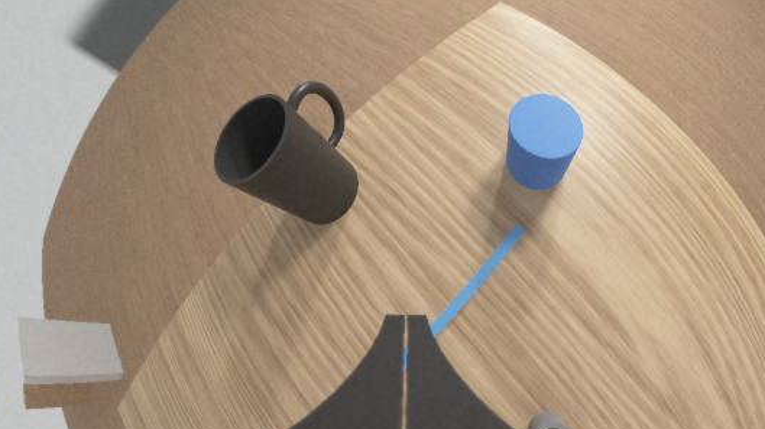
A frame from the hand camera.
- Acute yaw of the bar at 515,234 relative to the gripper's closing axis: 49 deg
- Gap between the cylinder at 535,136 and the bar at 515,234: 3.3 cm
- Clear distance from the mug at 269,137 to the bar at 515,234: 12.3 cm
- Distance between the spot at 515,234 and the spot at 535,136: 7.9 cm
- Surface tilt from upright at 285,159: 0 deg
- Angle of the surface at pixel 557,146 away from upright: 90 deg
